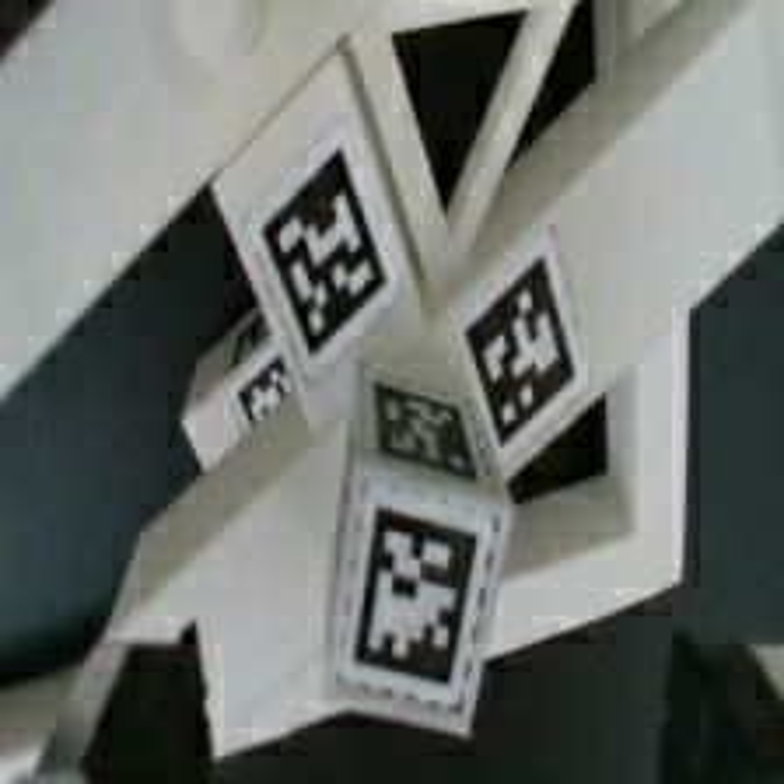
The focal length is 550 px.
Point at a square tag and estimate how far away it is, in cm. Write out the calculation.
Location: (320, 243)
Edges: (263, 271), (382, 231)
Apparent size = sqrt((382 - 263)^2 + (271 - 231)^2) = 126 px
True size ≈ 2.6 cm
Depth = focal length * true size / apparent size = 550 * 2.6 / 126 = 11.3 cm
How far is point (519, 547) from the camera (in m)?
0.236
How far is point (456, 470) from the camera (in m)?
0.107
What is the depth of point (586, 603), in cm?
23.1
